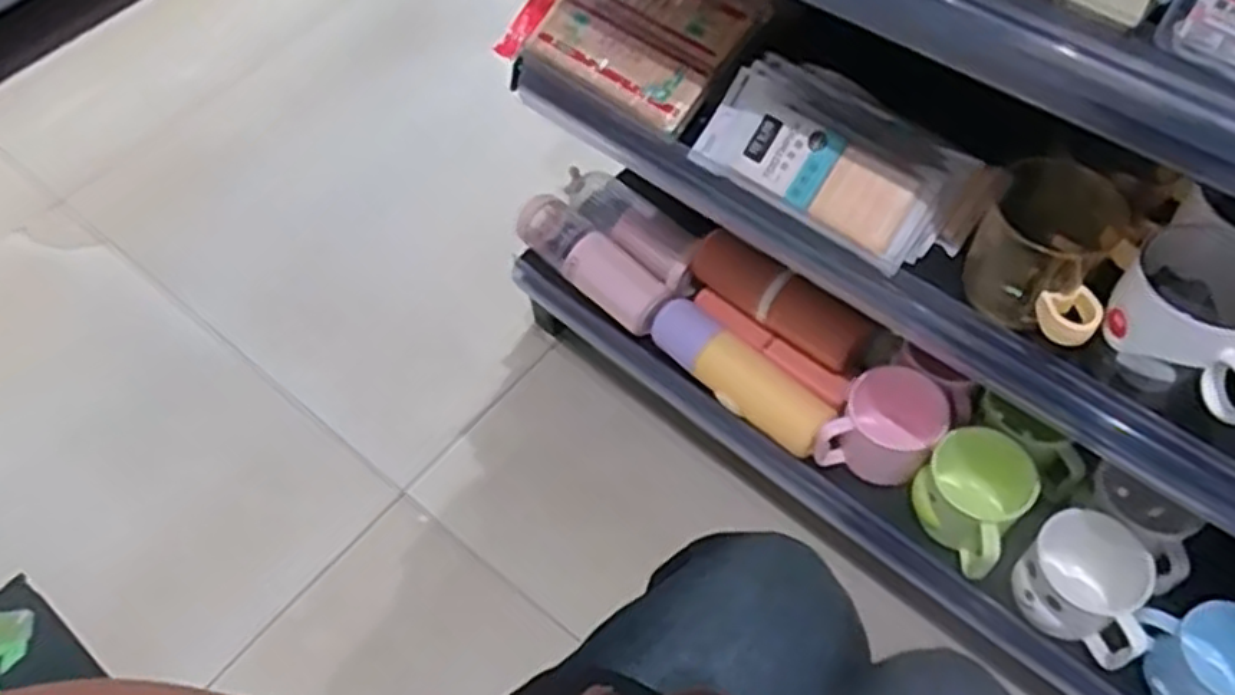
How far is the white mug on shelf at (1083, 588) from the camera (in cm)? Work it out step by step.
Opposite edges: (1014, 564), (1149, 645)
True size ~ 13.6 cm
Size in pixels = sqrt((1149 - 1014)**2 + (645 - 564)**2) = 157 px
Focal length ~ 910 px
Distance = focal length * true size / size in pixels = 910 * 13.6 / 157 = 78.8 cm
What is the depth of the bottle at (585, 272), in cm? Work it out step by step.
Opposite edges: (522, 207), (655, 315)
True size ~ 19.5 cm
Size in pixels = sqrt((655 - 522)**2 + (315 - 207)**2) = 171 px
Distance = focal length * true size / size in pixels = 910 * 19.5 / 171 = 103.8 cm
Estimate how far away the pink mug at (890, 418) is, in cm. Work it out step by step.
Opposite edges: (924, 374), (856, 476)
True size ~ 12.0 cm
Size in pixels = sqrt((924 - 856)**2 + (476 - 374)**2) = 123 px
Distance = focal length * true size / size in pixels = 910 * 12.0 / 123 = 88.8 cm
